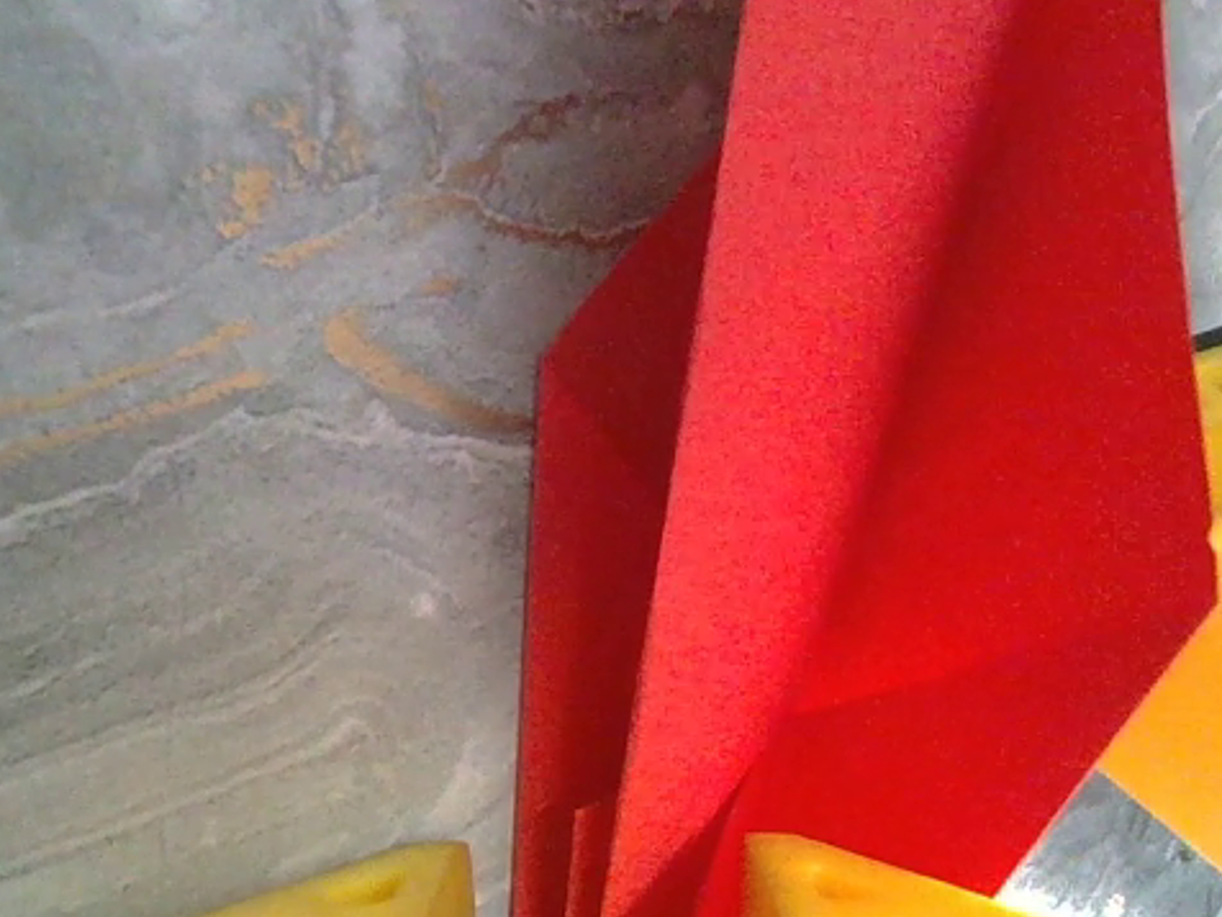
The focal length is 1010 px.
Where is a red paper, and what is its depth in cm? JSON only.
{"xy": [920, 574], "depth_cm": 10.1}
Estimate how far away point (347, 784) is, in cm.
8.4
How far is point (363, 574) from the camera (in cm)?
8.1
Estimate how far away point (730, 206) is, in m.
0.085
